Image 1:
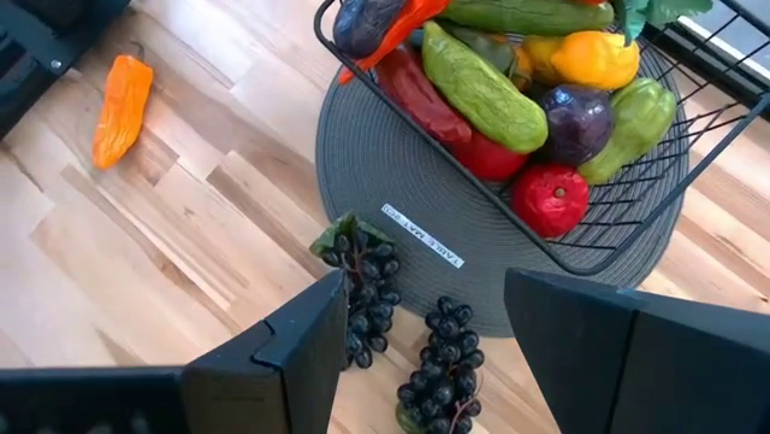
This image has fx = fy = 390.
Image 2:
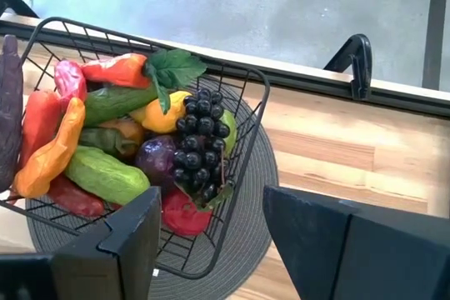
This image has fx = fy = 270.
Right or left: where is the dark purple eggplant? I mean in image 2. left
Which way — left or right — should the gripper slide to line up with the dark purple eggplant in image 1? right
